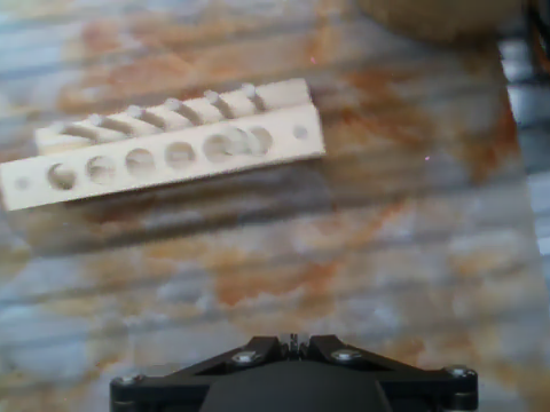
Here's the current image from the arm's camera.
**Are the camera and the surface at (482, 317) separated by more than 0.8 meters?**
no

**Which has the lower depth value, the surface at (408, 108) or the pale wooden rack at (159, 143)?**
the pale wooden rack at (159, 143)

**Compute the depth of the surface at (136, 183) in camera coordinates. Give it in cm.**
38.7 centimeters

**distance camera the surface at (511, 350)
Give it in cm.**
46.5 centimeters

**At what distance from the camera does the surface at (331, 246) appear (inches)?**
18.4 inches

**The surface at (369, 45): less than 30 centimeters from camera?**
no

